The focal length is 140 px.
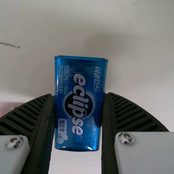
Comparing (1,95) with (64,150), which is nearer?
(64,150)

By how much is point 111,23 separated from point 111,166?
0.126 meters

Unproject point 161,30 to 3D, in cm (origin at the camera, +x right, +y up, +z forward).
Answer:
(7.9, 6.0, 14.7)

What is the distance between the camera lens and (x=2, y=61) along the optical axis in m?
0.133

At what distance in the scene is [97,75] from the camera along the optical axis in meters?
0.106

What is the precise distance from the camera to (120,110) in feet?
0.327

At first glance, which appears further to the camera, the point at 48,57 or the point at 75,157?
the point at 75,157

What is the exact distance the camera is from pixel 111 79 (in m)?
0.149

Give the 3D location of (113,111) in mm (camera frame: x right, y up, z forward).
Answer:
(19, -17, 97)

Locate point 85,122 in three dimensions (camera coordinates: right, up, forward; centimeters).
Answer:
(-0.1, -2.8, 11.3)

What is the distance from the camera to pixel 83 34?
138mm

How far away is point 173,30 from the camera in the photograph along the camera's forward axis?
0.148 m

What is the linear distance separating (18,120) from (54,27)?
0.092m

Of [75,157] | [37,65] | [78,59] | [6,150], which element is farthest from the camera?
[75,157]

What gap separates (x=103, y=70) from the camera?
0.106 meters

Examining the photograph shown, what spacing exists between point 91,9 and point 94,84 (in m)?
0.078

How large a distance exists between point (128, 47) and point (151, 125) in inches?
3.57

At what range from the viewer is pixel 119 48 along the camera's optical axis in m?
0.145

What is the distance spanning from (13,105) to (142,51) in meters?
0.144

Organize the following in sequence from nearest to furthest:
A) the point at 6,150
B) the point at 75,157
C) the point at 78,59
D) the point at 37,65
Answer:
the point at 6,150 → the point at 78,59 → the point at 37,65 → the point at 75,157

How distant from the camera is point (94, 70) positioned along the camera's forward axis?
10.5 cm

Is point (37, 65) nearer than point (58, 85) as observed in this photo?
No

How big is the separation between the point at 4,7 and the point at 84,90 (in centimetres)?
10.5
